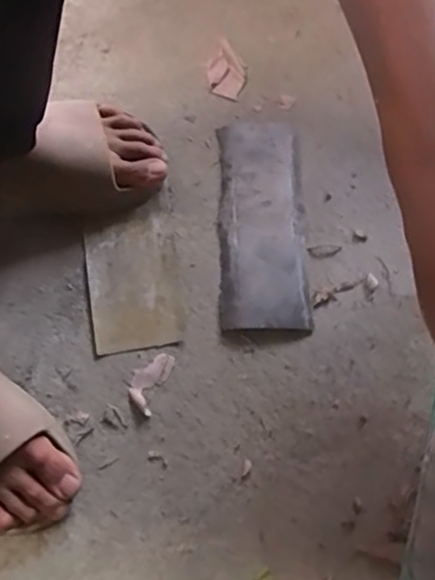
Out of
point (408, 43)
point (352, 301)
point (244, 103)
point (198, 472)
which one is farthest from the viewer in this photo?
point (244, 103)

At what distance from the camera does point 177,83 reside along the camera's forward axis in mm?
680

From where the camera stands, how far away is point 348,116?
2.183 feet

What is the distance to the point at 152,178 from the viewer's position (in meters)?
0.603

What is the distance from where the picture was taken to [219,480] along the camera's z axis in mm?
542

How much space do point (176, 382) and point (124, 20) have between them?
437 mm

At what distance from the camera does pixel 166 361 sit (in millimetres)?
575

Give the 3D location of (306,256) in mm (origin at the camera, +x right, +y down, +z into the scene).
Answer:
(92, -34, 612)

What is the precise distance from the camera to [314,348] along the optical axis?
58.0 centimetres

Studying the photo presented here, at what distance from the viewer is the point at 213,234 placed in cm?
61.9

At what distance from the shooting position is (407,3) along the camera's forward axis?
6.79 inches

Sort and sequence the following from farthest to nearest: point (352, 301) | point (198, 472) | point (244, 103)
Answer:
point (244, 103) > point (352, 301) > point (198, 472)

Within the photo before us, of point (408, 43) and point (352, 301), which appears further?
point (352, 301)

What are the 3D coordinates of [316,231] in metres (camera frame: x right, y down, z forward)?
(0.104, -0.061, 0.622)

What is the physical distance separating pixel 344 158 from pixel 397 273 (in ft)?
0.467

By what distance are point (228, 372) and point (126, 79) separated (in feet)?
1.174

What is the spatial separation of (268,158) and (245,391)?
0.250m

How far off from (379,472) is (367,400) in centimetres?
6.5

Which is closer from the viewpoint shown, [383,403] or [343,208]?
[383,403]

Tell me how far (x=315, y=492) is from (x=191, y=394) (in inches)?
5.70

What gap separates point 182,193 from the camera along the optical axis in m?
0.633

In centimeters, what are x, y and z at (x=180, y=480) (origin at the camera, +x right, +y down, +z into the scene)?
(-3.3, 17.2, 54.2)
